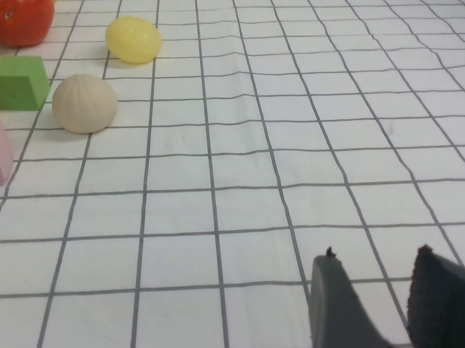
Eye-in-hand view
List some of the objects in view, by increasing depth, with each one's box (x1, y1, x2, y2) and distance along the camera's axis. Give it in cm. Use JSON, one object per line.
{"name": "beige ball", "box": [52, 74, 118, 134], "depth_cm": 34.1}
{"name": "yellow ball", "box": [105, 16, 162, 64], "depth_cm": 42.6}

